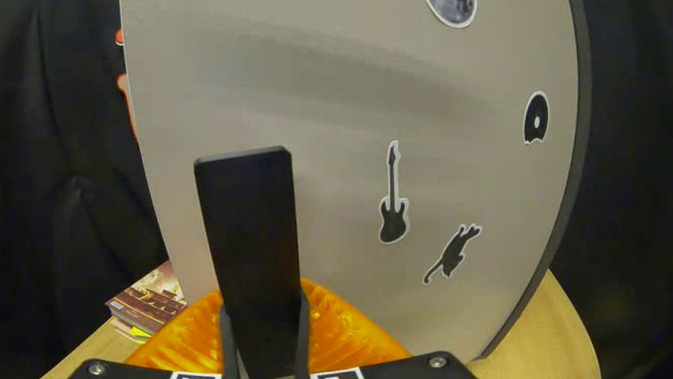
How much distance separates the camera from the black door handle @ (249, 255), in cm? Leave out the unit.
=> 12.4
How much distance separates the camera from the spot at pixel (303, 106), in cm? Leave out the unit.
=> 14.0
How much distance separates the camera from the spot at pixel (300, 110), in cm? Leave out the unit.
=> 14.0
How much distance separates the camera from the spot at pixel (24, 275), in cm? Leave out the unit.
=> 62.4
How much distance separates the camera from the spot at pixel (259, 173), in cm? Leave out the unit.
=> 11.6
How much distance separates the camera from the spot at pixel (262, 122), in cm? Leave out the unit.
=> 13.6
